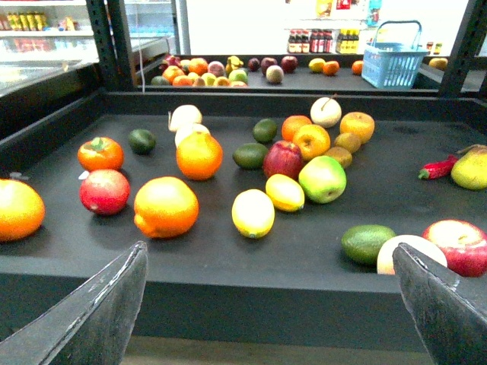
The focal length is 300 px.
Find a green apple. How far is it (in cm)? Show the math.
Location: (322, 179)
Endpoints: (311, 160), (334, 198)
Span in pixels = √((334 - 311)² + (198 - 160)²) = 44 px
Real span ≈ 8.5 cm
Depth = focal length × real span / span in pixels = 300 × 8.5 / 44 = 58.0 cm
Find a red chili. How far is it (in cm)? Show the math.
Location: (435, 170)
Endpoints: (418, 177), (455, 162)
Span in pixels = √((455 - 418)² + (177 - 162)²) = 40 px
Real span ≈ 9.1 cm
Depth = focal length × real span / span in pixels = 300 × 9.1 / 40 = 68.2 cm
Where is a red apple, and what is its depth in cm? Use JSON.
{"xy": [469, 255], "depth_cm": 38.1}
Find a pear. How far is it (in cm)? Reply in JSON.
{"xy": [469, 171], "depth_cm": 61.1}
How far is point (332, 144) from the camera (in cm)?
82.7
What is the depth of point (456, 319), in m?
0.07
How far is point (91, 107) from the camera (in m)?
0.92
